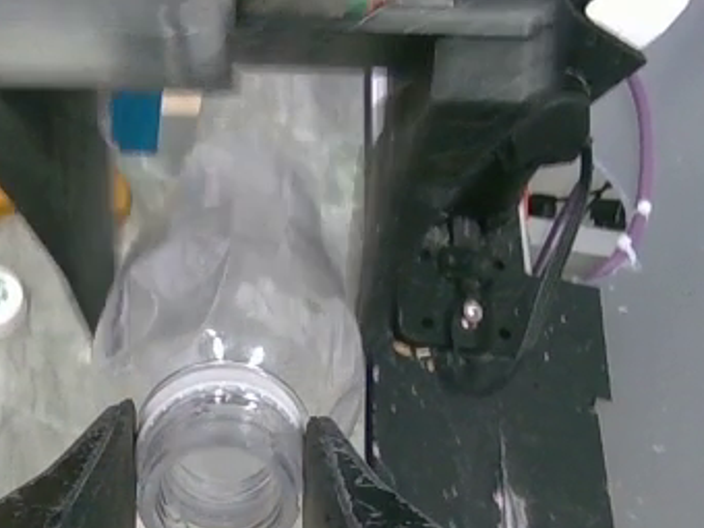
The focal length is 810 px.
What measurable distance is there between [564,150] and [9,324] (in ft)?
0.84

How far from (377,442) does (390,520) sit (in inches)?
10.71

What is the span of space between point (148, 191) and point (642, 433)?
27.4 centimetres

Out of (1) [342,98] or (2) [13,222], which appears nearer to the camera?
(2) [13,222]

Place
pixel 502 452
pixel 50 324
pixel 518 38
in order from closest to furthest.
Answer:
pixel 518 38, pixel 50 324, pixel 502 452

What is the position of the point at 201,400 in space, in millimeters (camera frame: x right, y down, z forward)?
(-26, 24, 139)

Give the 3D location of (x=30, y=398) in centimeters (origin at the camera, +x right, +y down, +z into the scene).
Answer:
(-14.0, 5.8, 33.7)

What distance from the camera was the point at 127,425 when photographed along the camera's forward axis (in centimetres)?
14.1

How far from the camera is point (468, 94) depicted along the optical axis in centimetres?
15.6

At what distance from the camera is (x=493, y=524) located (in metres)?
0.36

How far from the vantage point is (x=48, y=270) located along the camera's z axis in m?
0.37

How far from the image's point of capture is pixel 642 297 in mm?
455

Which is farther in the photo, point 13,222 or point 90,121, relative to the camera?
point 13,222

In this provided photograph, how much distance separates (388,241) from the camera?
0.672ft

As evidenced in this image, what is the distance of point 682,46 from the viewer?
1.893 ft

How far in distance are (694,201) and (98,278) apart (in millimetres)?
396

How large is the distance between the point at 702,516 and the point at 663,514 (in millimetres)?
21

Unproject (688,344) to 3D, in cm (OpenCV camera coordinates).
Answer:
(17.6, 4.4, 44.6)

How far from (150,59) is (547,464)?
325mm

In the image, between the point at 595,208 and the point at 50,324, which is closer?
the point at 50,324

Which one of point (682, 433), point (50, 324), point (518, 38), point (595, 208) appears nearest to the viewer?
point (518, 38)

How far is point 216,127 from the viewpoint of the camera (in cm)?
44.2

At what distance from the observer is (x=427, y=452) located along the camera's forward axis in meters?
0.37
